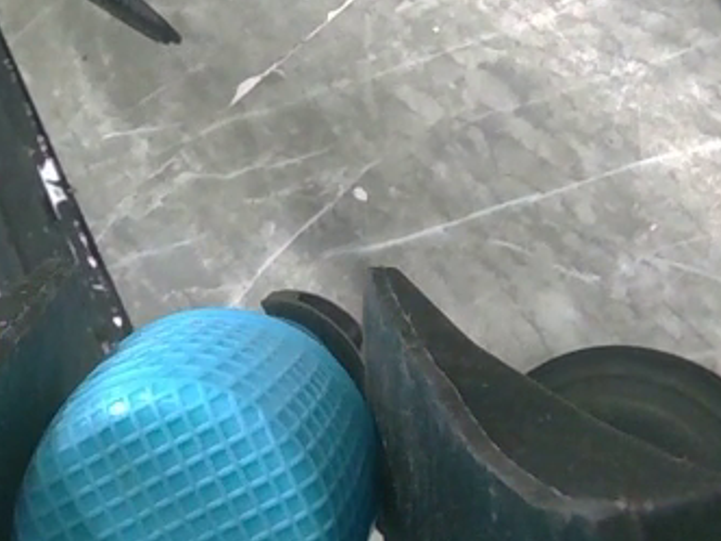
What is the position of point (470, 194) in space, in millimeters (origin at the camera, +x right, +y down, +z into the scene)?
(45, -33, 403)

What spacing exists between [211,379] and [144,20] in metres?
0.173

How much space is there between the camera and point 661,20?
0.381 metres

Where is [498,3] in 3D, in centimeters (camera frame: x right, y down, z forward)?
(6.0, -11.7, 41.2)

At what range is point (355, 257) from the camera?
0.420 meters

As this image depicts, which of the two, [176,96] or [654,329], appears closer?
[654,329]

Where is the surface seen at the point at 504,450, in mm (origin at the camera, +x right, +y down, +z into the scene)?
(11, 14, 79)

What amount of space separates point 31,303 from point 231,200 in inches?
13.33

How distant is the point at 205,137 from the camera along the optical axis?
467mm

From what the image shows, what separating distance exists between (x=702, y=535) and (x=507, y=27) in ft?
1.270

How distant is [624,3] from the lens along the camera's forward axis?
1.275 feet

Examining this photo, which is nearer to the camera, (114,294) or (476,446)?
(476,446)

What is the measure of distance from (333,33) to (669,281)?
0.624ft

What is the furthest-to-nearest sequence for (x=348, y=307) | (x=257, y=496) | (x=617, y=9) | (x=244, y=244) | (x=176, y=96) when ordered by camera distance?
(x=176, y=96)
(x=244, y=244)
(x=348, y=307)
(x=617, y=9)
(x=257, y=496)

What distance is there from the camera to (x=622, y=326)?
14.53 inches

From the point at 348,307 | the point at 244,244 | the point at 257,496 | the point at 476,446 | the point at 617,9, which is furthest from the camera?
the point at 244,244

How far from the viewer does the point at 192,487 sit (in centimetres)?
10.0

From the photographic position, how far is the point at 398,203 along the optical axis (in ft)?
1.365

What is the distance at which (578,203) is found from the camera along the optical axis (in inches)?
15.10

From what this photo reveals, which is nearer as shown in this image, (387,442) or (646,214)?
(387,442)

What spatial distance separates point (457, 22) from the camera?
1.375ft

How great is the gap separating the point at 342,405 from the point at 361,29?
34.9cm

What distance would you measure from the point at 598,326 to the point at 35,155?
1.046 ft
